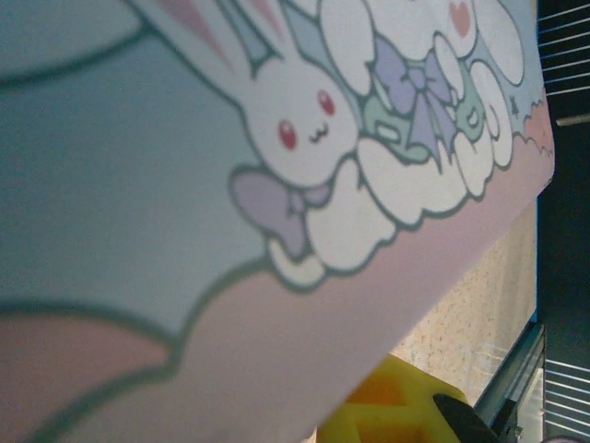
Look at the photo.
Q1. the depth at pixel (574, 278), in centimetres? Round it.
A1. Approximately 55 centimetres.

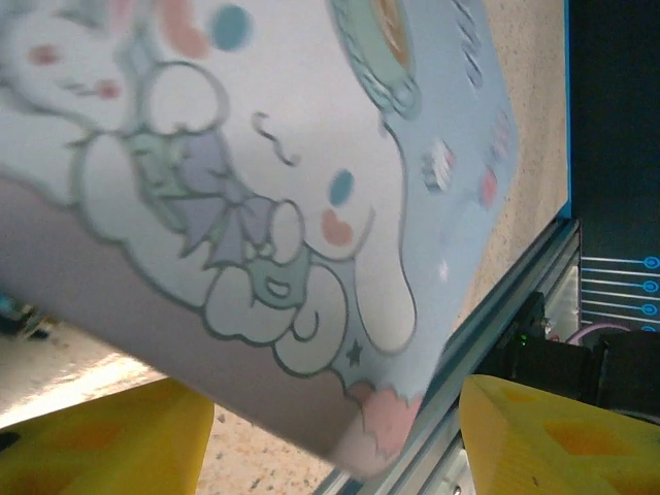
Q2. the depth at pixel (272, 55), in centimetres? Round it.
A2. Approximately 7 centimetres.

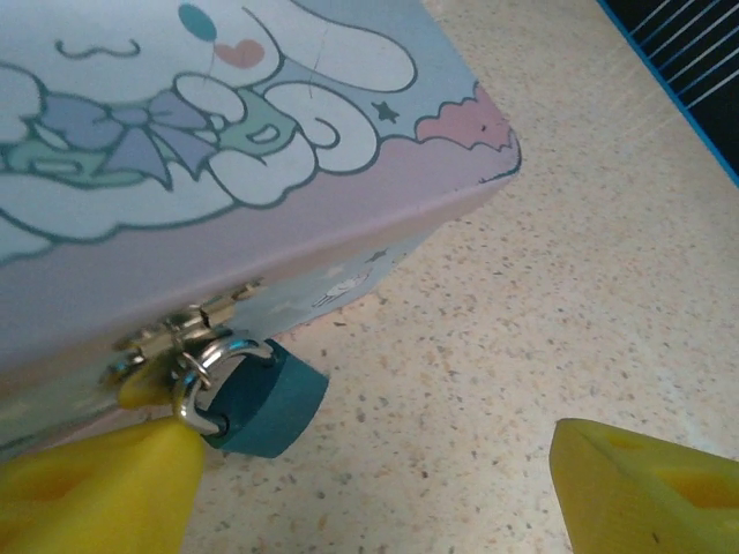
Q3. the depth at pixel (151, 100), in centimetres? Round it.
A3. Approximately 6 centimetres.

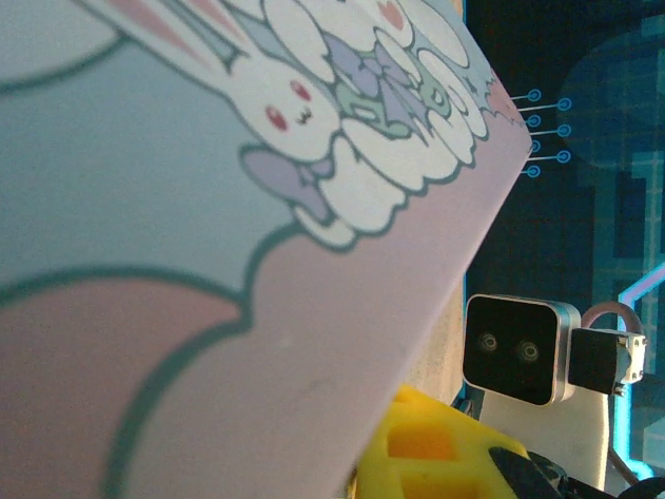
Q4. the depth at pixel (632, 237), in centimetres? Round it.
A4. Approximately 55 centimetres.

